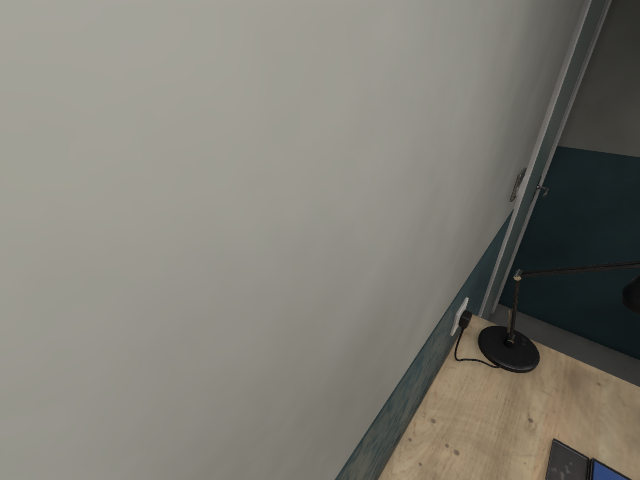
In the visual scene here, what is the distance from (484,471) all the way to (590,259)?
5.873ft

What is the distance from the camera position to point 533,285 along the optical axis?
86.49 inches

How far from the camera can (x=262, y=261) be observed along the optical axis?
179mm

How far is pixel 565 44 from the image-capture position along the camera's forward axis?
0.823 meters

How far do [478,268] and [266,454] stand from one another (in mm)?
823

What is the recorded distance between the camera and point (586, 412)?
2.697ft

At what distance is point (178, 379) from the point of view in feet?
0.522

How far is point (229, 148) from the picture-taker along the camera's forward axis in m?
0.138

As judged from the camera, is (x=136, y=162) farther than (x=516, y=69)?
No

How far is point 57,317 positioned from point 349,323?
238 mm

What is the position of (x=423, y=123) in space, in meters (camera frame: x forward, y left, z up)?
(0.289, -0.095, 0.106)

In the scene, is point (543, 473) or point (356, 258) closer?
point (356, 258)

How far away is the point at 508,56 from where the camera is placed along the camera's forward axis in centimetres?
43.8

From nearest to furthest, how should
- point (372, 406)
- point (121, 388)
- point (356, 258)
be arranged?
point (121, 388) < point (356, 258) < point (372, 406)

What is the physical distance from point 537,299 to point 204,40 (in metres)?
2.669

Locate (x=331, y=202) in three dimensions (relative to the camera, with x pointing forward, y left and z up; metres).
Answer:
(0.214, -0.008, 0.025)

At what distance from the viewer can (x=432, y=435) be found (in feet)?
2.566

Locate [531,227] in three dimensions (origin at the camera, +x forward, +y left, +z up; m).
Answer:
(2.048, -1.368, 0.081)

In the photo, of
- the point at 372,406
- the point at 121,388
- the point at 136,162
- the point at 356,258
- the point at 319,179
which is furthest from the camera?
the point at 372,406

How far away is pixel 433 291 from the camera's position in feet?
1.822

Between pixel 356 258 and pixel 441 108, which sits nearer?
pixel 356 258

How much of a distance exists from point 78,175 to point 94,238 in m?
0.022
